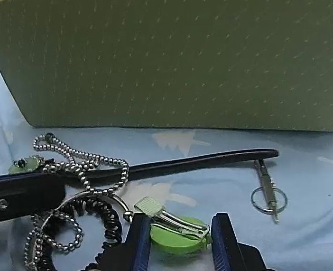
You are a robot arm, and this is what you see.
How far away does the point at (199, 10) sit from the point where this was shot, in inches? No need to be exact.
5
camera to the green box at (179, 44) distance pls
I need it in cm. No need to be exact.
15
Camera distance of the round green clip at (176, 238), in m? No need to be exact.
0.12
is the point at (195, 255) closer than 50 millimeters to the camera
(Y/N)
N
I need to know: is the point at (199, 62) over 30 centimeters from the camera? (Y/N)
N
